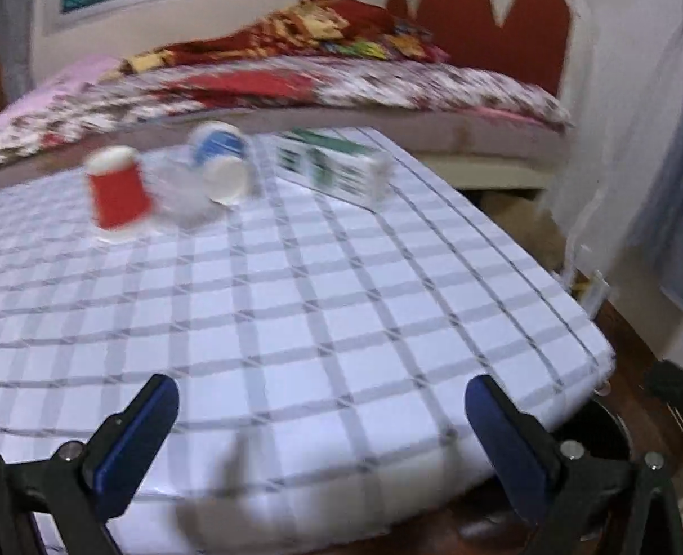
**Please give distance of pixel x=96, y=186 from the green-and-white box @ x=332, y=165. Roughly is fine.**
24 cm

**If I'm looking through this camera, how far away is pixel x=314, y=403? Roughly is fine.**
18 cm

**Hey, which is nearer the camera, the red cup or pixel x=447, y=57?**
the red cup

